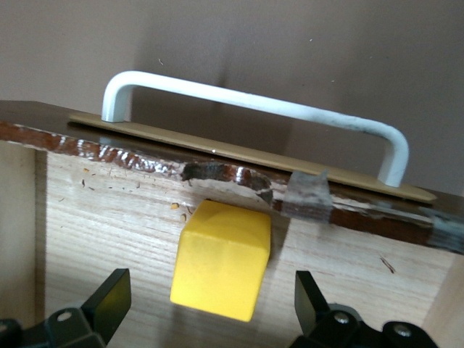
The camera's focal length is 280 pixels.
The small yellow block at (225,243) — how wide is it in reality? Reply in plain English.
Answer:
For the small yellow block at (225,243), the width is 4.9cm.
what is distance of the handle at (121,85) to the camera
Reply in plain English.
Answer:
Along the camera's viewing axis, the handle at (121,85) is 15.2cm out.
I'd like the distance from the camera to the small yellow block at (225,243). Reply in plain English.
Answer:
The camera is separated from the small yellow block at (225,243) by 15.0cm.
